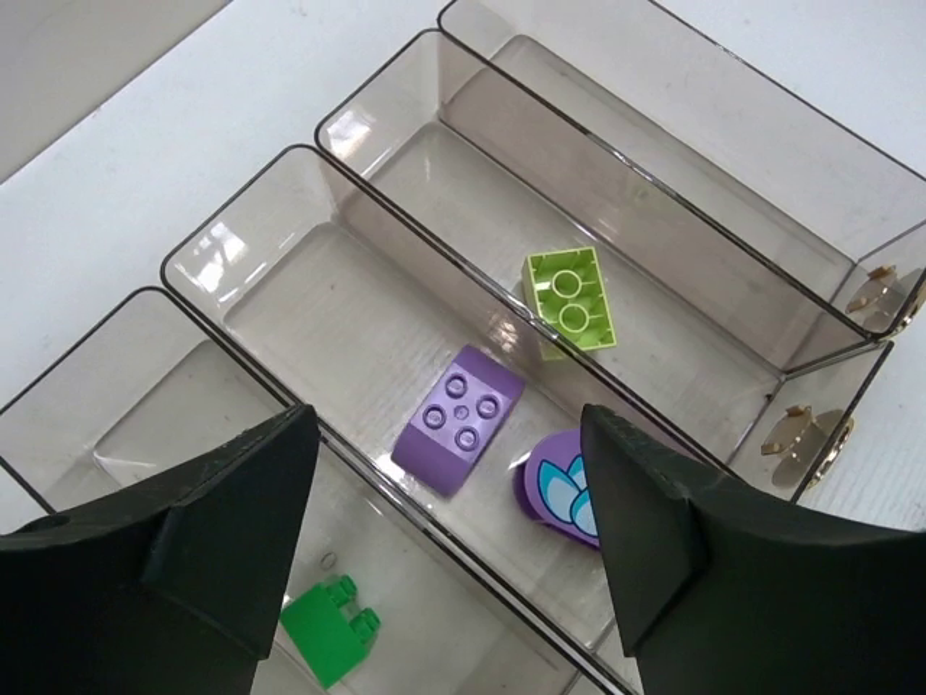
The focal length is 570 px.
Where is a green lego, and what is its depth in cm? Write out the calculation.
Location: (337, 627)
Edge pixels: (308, 589), (358, 664)
Size in pixels = sqrt((358 - 308)^2 + (664 - 589)^2) = 90 px
Real size ≈ 3.1 cm
Distance from the camera = focal length * real size / size in pixels = 570 * 3.1 / 90 = 19.6 cm
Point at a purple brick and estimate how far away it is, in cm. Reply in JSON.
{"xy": [463, 419], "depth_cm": 23.3}
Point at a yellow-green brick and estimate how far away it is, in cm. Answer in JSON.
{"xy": [572, 296], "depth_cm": 25.1}
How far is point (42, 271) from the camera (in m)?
0.265
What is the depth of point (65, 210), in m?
0.274
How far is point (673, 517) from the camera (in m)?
0.083
